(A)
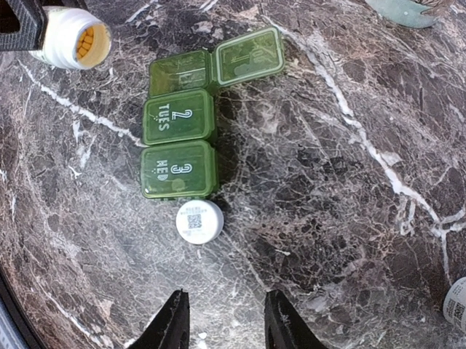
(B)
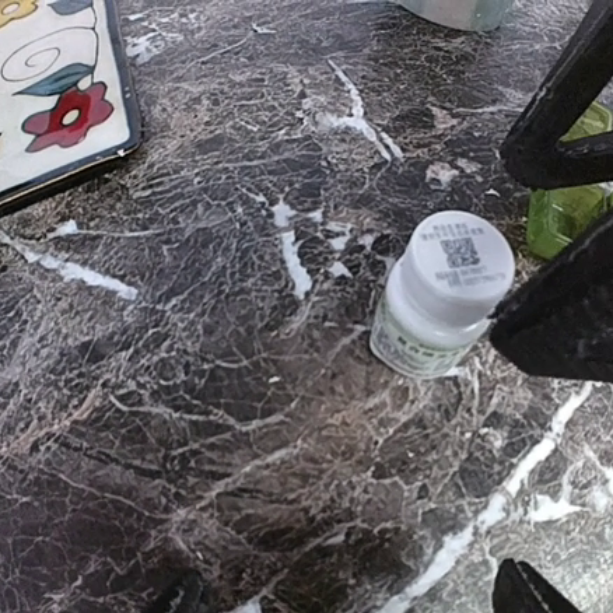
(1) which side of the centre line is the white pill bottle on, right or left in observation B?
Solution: Right.
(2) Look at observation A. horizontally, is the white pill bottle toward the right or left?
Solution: Left.
